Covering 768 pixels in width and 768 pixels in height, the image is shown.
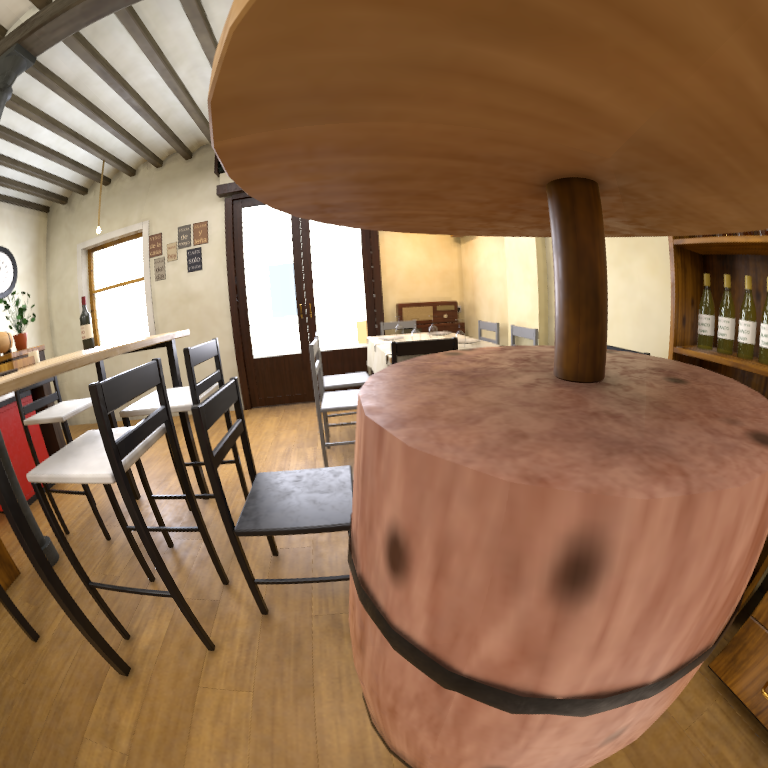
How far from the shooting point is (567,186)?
25.4 centimetres

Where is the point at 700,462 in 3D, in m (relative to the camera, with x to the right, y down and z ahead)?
(0.181, 0.045, 0.125)

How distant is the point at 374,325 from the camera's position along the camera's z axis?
370.7 centimetres

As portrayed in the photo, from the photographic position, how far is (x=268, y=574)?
124.6 centimetres

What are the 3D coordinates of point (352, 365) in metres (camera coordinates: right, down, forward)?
(-0.358, -0.210, 3.778)

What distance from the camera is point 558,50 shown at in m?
0.083

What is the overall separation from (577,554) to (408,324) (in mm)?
3511

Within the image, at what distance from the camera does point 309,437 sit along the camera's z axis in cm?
278.2

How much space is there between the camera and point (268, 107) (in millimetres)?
137

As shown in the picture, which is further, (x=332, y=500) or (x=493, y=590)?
(x=332, y=500)

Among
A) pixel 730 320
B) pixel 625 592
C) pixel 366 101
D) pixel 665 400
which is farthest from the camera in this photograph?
pixel 730 320

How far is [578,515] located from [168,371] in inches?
166.18

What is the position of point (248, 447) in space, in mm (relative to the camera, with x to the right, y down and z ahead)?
(-534, 250, 1225)

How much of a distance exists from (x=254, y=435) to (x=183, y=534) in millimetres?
1452

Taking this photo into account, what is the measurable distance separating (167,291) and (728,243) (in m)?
4.515

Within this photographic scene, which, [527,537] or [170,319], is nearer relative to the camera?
[527,537]

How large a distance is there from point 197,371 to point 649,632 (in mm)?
4096

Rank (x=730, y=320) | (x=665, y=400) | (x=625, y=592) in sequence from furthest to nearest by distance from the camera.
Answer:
1. (x=730, y=320)
2. (x=665, y=400)
3. (x=625, y=592)

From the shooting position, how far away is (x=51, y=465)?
0.623 metres

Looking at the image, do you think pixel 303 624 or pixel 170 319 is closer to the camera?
pixel 303 624

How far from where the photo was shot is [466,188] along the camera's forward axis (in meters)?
0.315

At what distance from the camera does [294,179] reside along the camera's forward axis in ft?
0.857

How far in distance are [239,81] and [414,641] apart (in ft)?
1.241
